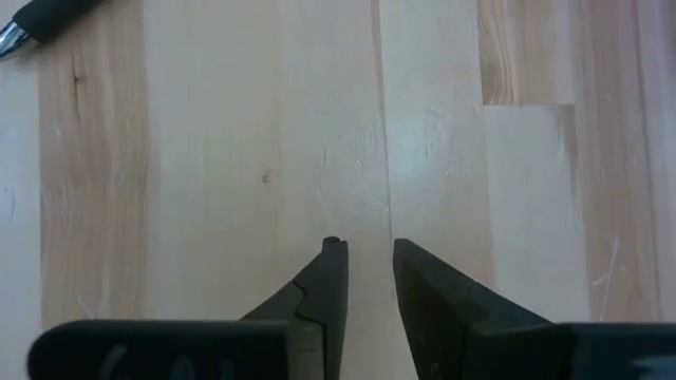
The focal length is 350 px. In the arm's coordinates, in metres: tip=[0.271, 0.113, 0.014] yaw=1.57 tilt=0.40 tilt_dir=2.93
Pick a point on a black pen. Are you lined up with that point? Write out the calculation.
Black pen: at (40, 20)
Going straight down, the gripper lands at: (359, 240)
Gap right in the picture ≈ -0.118 m
Gap up in the picture ≈ 0.081 m
Picture right, in the arm's axes = (cos(yaw), sin(yaw)) = (cos(1.57), sin(1.57)) = (0.001, 1.000)
Picture up, in the arm's axes = (-sin(yaw), cos(yaw)) = (-1.000, 0.001)
Move = gap right × picture right + gap up × picture up = -0.118 × (0.001, 1.000) + 0.081 × (-1.000, 0.001) = (-0.081, -0.118) m
Goal = tip + move = (0.271, 0.113) + (-0.081, -0.118) = (0.190, -0.005) m
Distance to move = √((-0.081)² + (-0.118)²) = 0.143 m
Lined up (within 0.02 m)? 0.143 ≥ 0.02, so no
